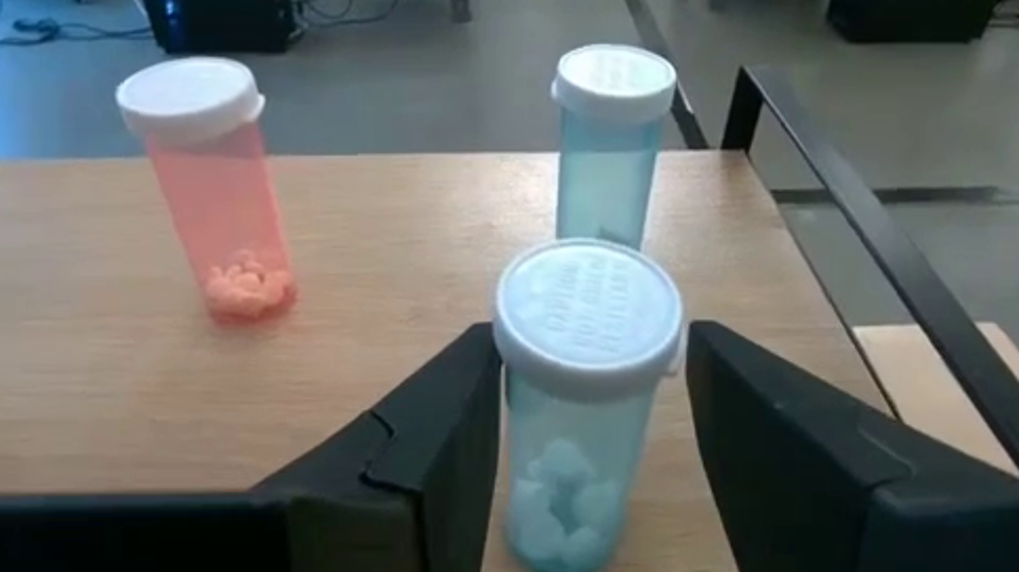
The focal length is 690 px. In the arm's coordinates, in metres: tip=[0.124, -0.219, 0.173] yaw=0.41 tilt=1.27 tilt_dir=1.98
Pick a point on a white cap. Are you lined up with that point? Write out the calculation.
White cap: pixel (586, 310)
Spot straight below the gripper: (606, 348)
Gap right in the image ≈ -0.005 m
Gap up in the image ≈ -0.008 m, after correcting for the viewing angle (in raw pixels, the point is above the landing spot)
Image right, in the arm's axes = (cos(yaw), sin(yaw)) = (cos(0.41), sin(0.41)) = (0.917, 0.399)
Image up, in the arm's axes = (-sin(yaw), cos(yaw)) = (-0.399, 0.917)
Move = gap right × image right + gap up × image up = -0.005 × (0.917, 0.399) + (-0.008) × (-0.399, 0.917) = (-0.001, -0.009) m
Target = tip + move = (0.124, -0.219) + (-0.001, -0.009) = (0.123, -0.228) m
Distance to move = √((-0.001)² + (-0.009)²) = 0.009 m
Lined up (within 0.02 m)? 0.009 < 0.02, so yes
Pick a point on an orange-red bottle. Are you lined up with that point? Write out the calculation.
Orange-red bottle: pixel (215, 188)
Spot straight below the gripper: (606, 348)
Gap right in the image ≈ -0.081 m
Gap up in the image ≈ 0.047 m
Image right, in the arm's axes = (cos(yaw), sin(yaw)) = (cos(0.41), sin(0.41)) = (0.917, 0.399)
Image up, in the arm's axes = (-sin(yaw), cos(yaw)) = (-0.399, 0.917)
Move = gap right × image right + gap up × image up = -0.081 × (0.917, 0.399) + 0.047 × (-0.399, 0.917) = (-0.093, 0.011) m
Target = tip + move = (0.124, -0.219) + (-0.093, 0.011) = (0.031, -0.208) m
Distance to move = √((-0.093)² + 0.011²) = 0.094 m
Lined up (within 0.02 m)? 0.094 ≥ 0.02, so no
